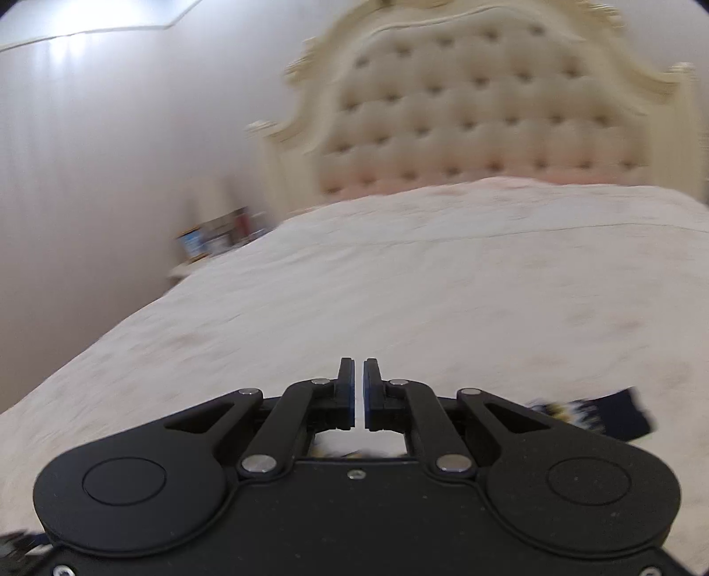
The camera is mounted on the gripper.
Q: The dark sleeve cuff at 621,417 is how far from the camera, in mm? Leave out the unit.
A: 250
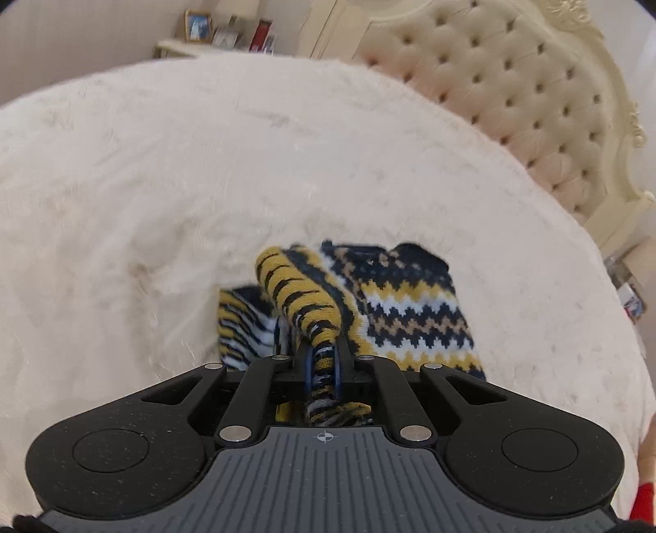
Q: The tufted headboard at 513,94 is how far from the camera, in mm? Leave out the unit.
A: 849
